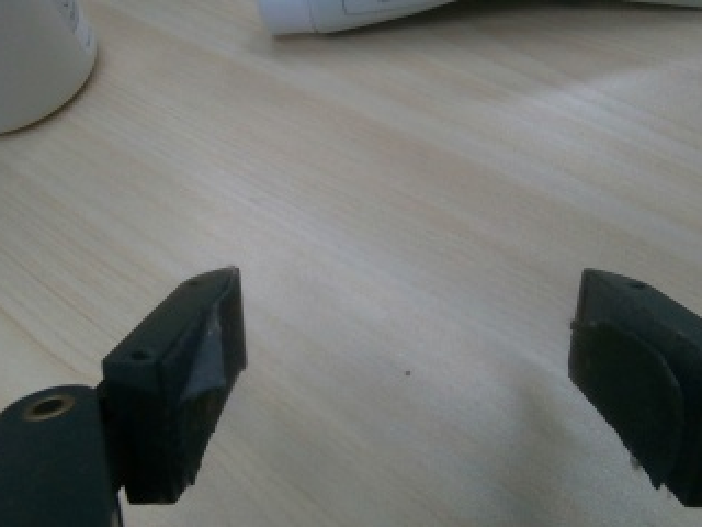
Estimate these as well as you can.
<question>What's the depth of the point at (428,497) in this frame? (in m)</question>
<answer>I'd estimate 0.110 metres.</answer>
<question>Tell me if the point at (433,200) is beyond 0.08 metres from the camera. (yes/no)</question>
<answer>Yes.</answer>
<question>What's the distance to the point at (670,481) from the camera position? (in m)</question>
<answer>Looks like 0.071 metres.</answer>
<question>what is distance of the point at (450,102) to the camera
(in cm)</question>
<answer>It's roughly 16.6 centimetres from the lens.</answer>
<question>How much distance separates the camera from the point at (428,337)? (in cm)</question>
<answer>Approximately 12.8 centimetres.</answer>
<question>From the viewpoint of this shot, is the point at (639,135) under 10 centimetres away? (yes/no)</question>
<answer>No.</answer>
